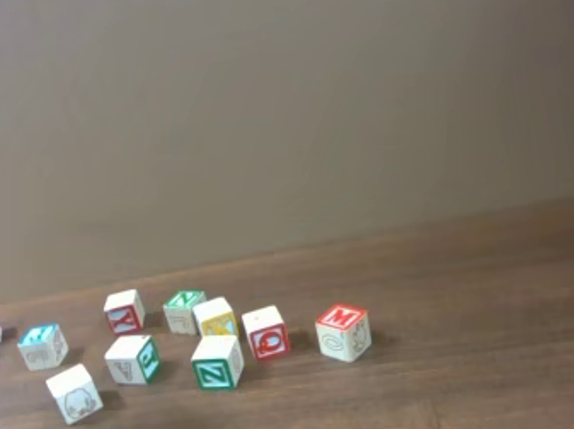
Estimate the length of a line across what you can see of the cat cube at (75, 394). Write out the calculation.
Real size: about 3.8 cm
Edge pixels: (64, 372), (86, 414)
Apparent size = sqrt((86 - 64)^2 + (414 - 372)^2) = 47 px
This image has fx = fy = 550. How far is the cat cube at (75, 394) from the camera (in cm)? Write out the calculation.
Depth = focal length * real size / apparent size = 550 * 3.8 / 47 = 44.5 cm
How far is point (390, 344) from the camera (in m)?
0.437
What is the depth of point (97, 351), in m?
0.525
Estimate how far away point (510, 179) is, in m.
0.603
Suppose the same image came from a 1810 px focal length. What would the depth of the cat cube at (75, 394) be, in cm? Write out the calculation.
Depth = focal length * real size / apparent size = 1810 * 3.8 / 47 = 146.3 cm
